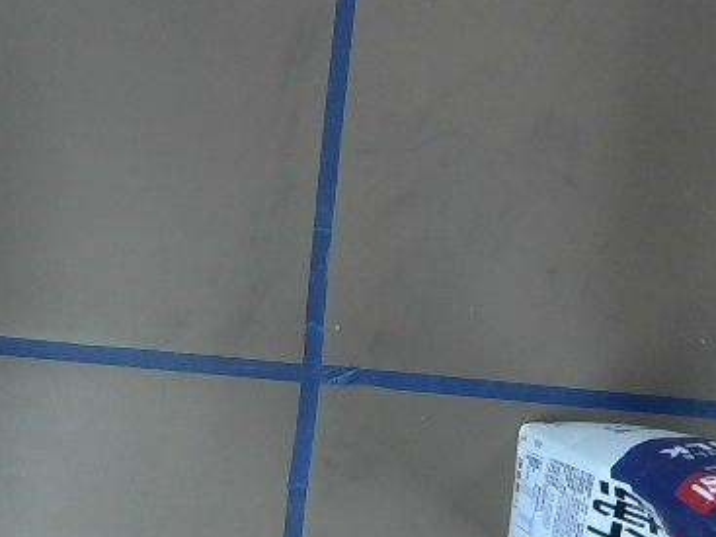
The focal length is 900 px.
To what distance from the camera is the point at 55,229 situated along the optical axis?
463mm

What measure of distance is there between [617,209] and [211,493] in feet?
0.867

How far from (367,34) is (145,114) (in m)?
0.123

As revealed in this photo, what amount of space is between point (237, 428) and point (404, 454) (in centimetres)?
9.1

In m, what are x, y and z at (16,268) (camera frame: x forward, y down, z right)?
(0.461, 0.000, -0.178)

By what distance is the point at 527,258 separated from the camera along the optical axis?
0.487 metres

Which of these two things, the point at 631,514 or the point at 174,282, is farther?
the point at 174,282

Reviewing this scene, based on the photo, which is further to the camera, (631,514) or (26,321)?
(26,321)

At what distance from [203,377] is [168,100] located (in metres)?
0.146

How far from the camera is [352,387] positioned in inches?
18.90

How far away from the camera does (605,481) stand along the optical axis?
0.386 metres

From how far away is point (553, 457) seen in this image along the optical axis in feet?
1.448

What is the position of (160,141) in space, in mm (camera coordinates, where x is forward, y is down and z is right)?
(467, -66, -103)

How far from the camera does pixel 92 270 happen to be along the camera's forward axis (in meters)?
0.465

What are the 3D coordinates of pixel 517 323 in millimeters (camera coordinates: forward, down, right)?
(488, 29, 85)

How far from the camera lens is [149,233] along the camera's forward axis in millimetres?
468

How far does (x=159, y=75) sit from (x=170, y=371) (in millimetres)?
155

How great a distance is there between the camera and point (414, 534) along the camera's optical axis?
485 mm

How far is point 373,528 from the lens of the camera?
1.584 feet

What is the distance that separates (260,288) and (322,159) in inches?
2.96
